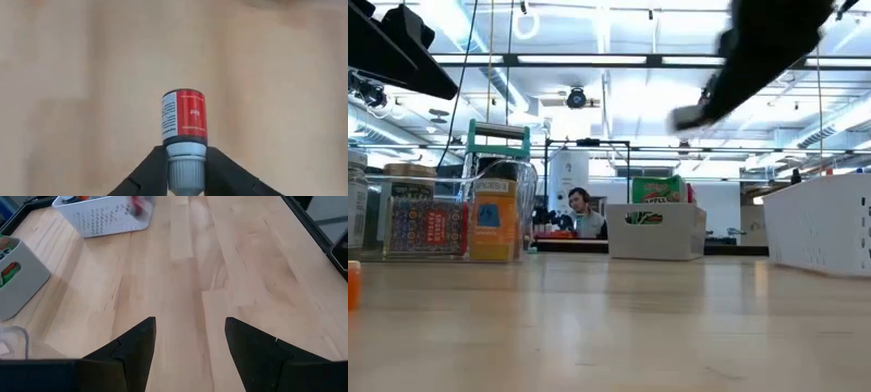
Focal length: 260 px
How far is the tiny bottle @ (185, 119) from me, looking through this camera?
10.1 centimetres.
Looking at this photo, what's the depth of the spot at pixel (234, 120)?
24.2 centimetres.
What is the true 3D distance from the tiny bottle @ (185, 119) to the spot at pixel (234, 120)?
15.1 centimetres.
